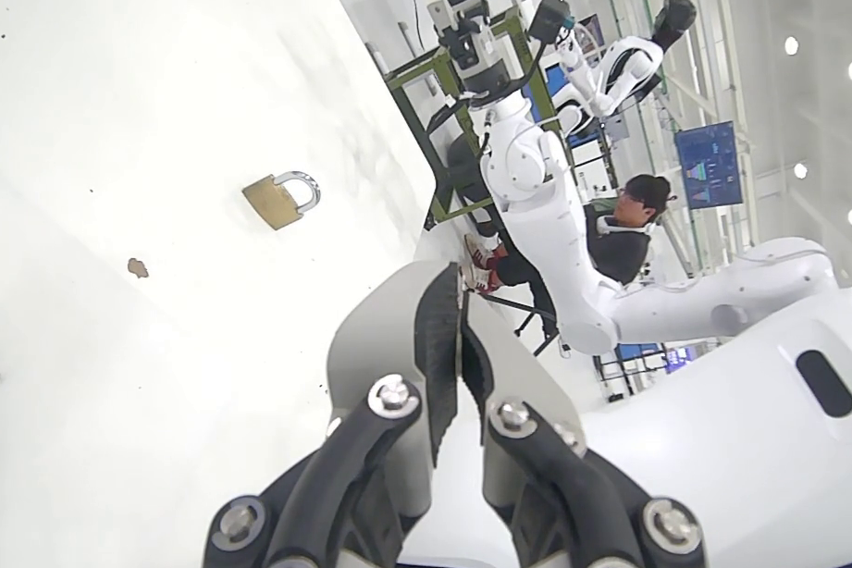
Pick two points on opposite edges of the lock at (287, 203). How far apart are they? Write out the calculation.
Physical size ~ 4.1 cm
Opposite edges: (273, 176), (296, 221)
Apparent size = sqrt((296 - 273)**2 + (221 - 176)**2) = 51 px
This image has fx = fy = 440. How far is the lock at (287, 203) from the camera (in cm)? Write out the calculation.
Depth = focal length * physical size / apparent size = 440 * 4.1 / 51 = 35.4 cm
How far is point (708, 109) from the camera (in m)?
4.92
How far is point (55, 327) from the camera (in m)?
0.22
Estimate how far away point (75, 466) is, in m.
0.21
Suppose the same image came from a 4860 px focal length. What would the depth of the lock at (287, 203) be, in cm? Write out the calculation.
Depth = focal length * physical size / apparent size = 4860 * 4.1 / 51 = 390.7 cm
